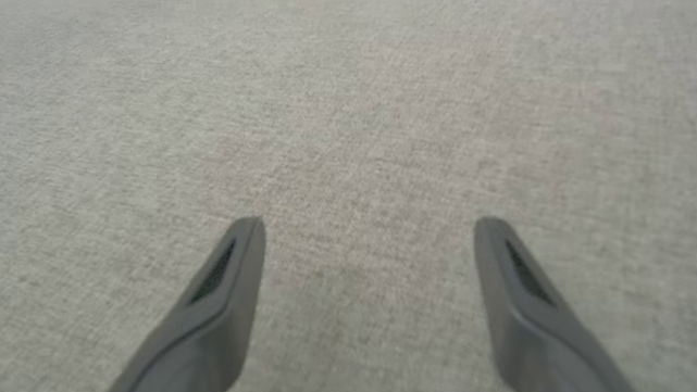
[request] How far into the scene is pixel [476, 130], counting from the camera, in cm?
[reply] About 15.0 centimetres.
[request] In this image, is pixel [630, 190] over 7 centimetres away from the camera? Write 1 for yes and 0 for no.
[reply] 1
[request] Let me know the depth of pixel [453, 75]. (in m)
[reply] About 0.176 metres.
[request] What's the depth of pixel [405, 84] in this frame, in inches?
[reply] About 6.9 inches.
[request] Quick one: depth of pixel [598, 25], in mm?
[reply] About 195 millimetres.
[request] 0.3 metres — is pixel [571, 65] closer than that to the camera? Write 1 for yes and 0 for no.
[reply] 1
